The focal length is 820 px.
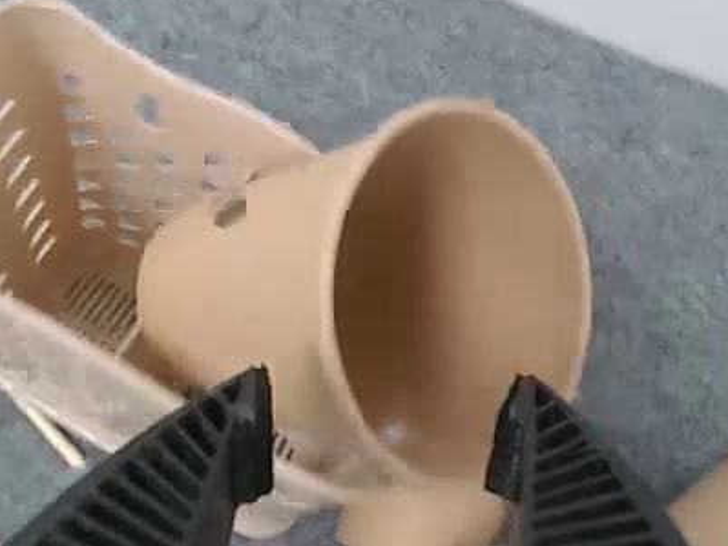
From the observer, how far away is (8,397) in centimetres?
32.7

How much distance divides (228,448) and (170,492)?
14mm

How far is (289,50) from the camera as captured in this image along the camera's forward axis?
0.420 m

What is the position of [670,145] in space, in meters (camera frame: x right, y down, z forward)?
(0.162, -0.067, 0.441)

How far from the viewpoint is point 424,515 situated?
0.299 meters

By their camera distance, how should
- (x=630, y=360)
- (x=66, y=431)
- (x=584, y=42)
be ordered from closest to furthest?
(x=66, y=431) < (x=630, y=360) < (x=584, y=42)

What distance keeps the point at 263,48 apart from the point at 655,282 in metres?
0.227

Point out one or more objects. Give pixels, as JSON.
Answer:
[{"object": "paper cup", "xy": [374, 289]}]

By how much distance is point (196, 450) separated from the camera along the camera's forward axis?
0.358 feet

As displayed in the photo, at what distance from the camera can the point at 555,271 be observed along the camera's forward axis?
0.619ft

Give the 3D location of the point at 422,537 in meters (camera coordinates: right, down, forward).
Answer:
(0.021, 0.095, 0.298)

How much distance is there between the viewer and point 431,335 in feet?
0.694

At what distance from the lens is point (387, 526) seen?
0.991 ft

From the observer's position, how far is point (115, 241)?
343mm

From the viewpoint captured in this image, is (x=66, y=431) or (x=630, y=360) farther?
(x=630, y=360)

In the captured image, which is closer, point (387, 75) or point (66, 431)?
point (66, 431)

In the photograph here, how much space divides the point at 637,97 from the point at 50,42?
12.64 inches

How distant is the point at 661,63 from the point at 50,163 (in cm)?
33.3
